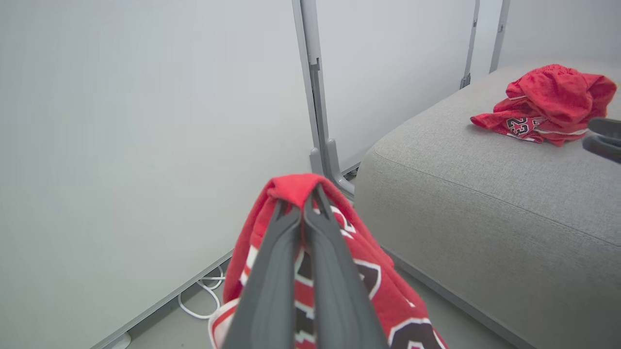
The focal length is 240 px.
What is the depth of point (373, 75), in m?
0.848
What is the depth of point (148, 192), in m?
0.490
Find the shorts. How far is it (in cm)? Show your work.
Position in the image: (548, 104)
Edge pixels: (534, 142), (553, 64)
Size in pixels = sqrt((553 - 534)^2 + (142 - 64)^2) = 80 px
Actual size ≈ 12.9 cm
Depth = focal length * actual size / size in pixels = 240 * 12.9 / 80 = 38.7 cm
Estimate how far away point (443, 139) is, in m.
0.466
